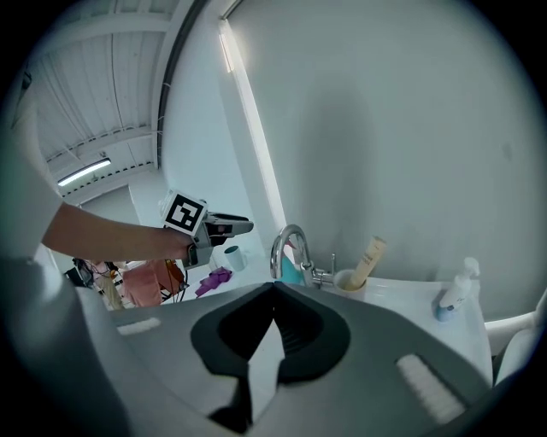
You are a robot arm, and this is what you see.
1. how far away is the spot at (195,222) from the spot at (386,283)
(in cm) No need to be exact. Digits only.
49
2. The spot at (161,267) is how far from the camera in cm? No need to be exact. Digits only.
116
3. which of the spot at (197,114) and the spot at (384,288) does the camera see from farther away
spot at (197,114)
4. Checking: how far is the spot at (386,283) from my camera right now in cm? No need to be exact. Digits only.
27
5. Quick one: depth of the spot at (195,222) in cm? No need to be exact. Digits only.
20
